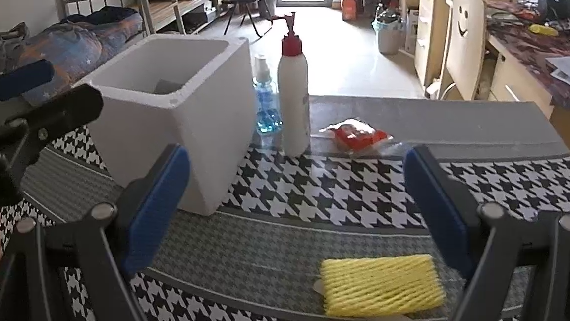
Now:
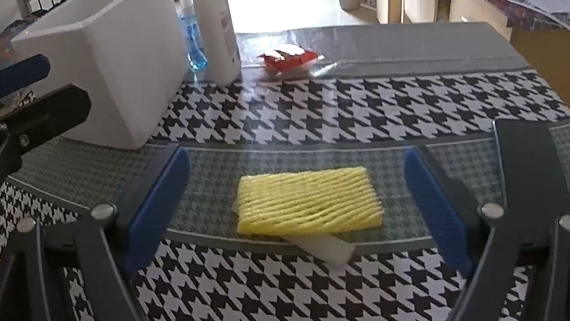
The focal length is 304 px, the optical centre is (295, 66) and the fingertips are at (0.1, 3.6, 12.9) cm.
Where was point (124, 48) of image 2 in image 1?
[208, 121]
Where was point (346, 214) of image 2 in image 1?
[416, 297]
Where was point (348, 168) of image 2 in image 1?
[416, 255]
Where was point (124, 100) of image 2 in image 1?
[203, 173]
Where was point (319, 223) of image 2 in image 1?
[395, 306]
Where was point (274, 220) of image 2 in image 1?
[360, 305]
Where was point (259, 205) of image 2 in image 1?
[345, 291]
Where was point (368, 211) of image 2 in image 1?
[434, 294]
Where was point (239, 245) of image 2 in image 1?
[318, 319]
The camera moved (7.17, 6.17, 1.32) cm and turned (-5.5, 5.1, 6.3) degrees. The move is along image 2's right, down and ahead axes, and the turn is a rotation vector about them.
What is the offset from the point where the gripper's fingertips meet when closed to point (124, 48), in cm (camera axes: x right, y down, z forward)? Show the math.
In image 1: (208, 121)
Lens distortion: too large to triangulate
Estimated depth: about 28.9 cm
Right of the camera: about -18.5 cm
Down from the camera: about -1.9 cm
Offset = (right, down, depth) - fingertips = (-18.5, -1.9, 28.9) - (0.1, 3.6, 12.9) = (-18.6, -5.5, 16.0) cm
Between the fingers? no
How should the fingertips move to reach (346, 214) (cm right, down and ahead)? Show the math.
In image 1: (416, 297)
Lens distortion: too large to triangulate
Estimated depth: about 21.1 cm
Right of the camera: about 3.9 cm
Down from the camera: about 11.3 cm
Offset = (right, down, depth) - fingertips = (3.9, 11.3, 21.1) - (0.1, 3.6, 12.9) = (3.8, 7.7, 8.2) cm
Between the fingers? no
